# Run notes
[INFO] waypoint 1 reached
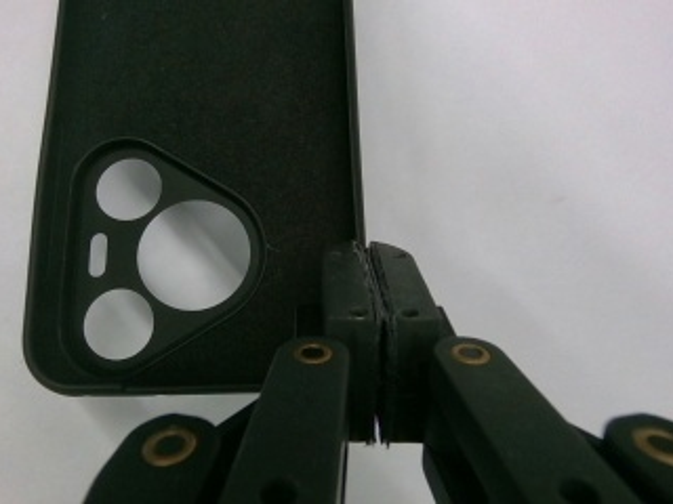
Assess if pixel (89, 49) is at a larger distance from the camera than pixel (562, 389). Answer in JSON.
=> {"value": false}
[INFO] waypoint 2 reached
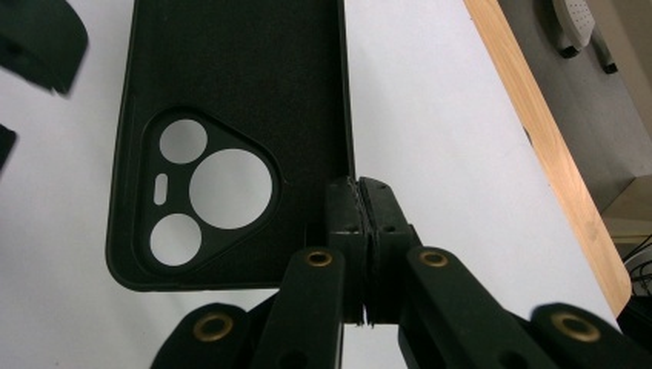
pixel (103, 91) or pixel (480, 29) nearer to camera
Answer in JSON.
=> {"value": "pixel (103, 91)"}
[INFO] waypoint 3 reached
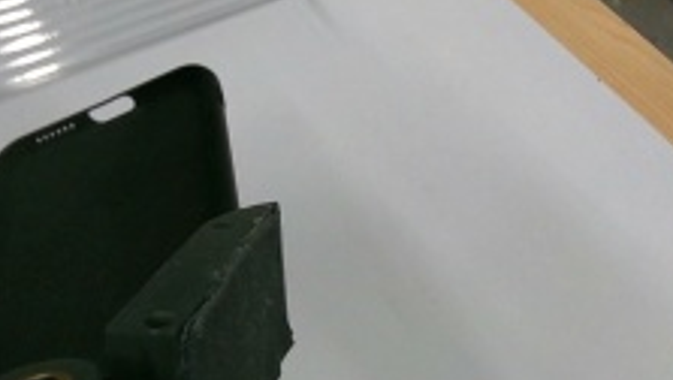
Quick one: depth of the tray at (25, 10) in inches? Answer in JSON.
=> {"value_in": 15}
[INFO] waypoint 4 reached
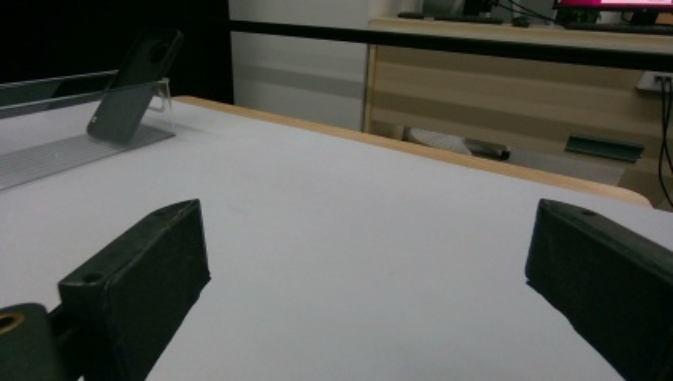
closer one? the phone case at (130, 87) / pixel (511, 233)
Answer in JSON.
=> {"value": "pixel (511, 233)"}
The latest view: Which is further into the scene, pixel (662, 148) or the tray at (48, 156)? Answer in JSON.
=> {"value": "pixel (662, 148)"}
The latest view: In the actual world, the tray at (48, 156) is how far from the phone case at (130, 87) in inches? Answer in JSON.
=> {"value_in": 4}
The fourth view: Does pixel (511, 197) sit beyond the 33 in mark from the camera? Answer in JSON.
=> {"value": false}
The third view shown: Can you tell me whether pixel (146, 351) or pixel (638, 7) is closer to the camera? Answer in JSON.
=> {"value": "pixel (146, 351)"}
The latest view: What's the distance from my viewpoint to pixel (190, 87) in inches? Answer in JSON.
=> {"value_in": 54}
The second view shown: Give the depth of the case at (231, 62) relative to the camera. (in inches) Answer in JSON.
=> {"value_in": 4}
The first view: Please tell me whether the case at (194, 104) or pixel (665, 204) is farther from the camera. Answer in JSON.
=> {"value": "pixel (665, 204)"}
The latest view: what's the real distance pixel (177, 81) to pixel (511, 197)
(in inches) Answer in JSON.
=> {"value_in": 52}
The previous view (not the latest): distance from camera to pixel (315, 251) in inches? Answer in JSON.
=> {"value_in": 13}
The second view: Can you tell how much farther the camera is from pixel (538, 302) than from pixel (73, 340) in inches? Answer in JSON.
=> {"value_in": 6}
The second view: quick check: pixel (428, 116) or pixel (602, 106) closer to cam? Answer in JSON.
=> {"value": "pixel (428, 116)"}
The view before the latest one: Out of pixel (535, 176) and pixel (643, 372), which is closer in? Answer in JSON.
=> {"value": "pixel (643, 372)"}
